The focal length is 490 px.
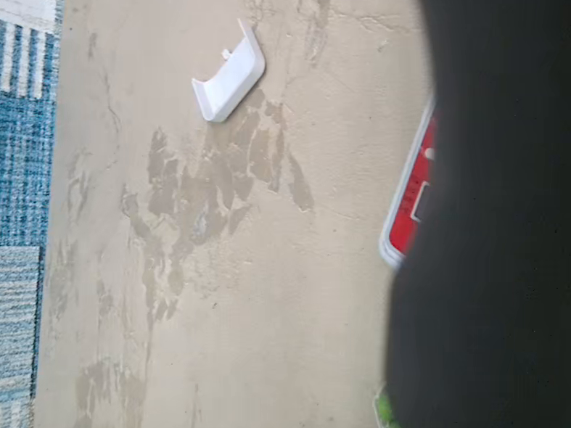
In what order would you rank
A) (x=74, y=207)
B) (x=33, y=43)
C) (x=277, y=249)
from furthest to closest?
(x=33, y=43) → (x=74, y=207) → (x=277, y=249)

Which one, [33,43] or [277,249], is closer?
[277,249]

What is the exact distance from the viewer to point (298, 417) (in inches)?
10.50

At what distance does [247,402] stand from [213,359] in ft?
0.122

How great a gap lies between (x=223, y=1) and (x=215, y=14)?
0.011 metres

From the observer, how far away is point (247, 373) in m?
0.299

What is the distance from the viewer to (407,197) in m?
0.202

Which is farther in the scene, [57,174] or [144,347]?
[57,174]

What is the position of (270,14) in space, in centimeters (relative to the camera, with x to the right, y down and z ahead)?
(-0.7, -11.4, 30.0)

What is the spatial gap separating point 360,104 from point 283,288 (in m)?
0.104

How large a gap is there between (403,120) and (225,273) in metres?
0.149

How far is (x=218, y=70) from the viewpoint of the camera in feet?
1.105

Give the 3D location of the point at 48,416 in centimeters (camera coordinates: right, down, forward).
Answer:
(-18.9, 15.6, 48.1)

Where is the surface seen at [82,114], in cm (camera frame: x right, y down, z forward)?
(-17.4, -8.6, 48.1)

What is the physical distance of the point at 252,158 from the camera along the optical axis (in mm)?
306

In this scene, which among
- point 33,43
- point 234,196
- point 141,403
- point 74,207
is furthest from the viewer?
point 33,43

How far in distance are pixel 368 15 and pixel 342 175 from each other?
3.10 inches

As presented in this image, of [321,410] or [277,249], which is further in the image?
[277,249]

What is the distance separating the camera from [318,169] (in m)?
0.265

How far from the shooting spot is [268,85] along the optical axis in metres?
0.299

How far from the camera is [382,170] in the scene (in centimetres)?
23.3

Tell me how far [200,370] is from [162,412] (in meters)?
0.049

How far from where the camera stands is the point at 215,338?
1.055ft
